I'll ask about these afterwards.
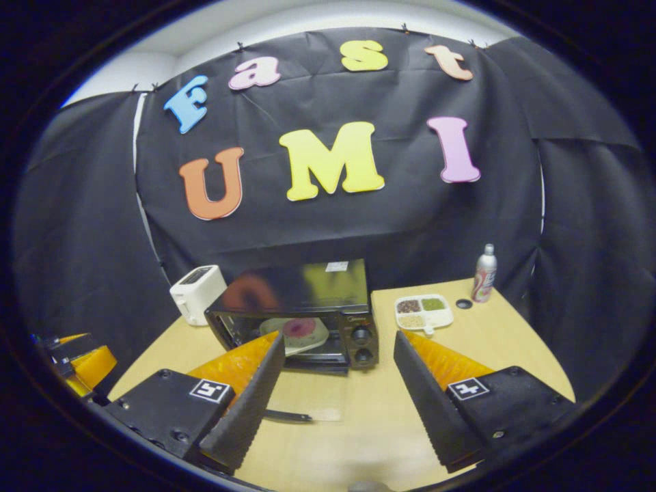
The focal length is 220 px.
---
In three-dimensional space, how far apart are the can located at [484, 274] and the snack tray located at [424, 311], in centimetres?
~21.4 cm
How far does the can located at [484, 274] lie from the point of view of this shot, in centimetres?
~49.4 cm
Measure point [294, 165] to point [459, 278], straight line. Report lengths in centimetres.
~80.3 cm
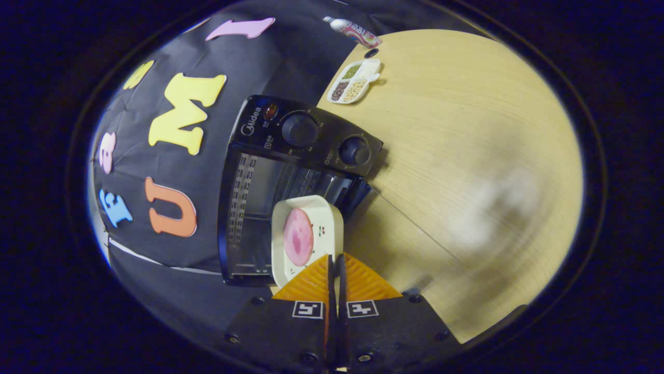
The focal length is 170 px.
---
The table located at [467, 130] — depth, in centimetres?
~13.3 cm
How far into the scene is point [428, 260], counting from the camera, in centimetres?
~15.4 cm
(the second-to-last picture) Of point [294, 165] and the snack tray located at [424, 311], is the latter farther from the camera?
no
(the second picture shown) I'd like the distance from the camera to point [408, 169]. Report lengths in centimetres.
~20.0 cm
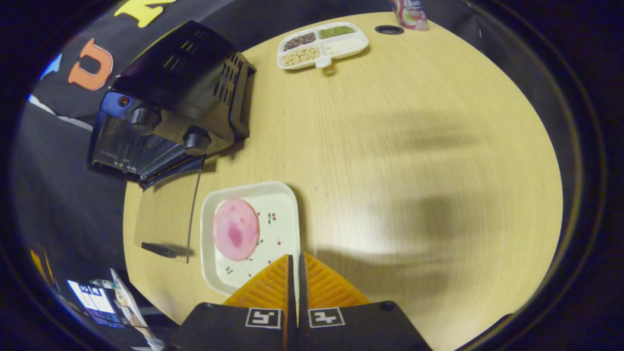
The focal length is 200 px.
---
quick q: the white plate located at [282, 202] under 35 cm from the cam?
yes
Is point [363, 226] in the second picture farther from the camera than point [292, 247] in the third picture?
yes
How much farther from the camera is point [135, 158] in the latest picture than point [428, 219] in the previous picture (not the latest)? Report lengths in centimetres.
12.7 cm
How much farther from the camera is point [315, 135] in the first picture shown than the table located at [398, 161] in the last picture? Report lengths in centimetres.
53.4 cm
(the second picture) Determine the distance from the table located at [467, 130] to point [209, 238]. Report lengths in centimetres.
~99.9 cm
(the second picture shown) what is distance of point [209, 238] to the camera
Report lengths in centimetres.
~63.6 cm
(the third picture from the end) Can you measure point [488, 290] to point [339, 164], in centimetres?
~67.4 cm
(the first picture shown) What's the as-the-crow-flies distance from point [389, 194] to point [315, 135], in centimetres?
~36.0 cm
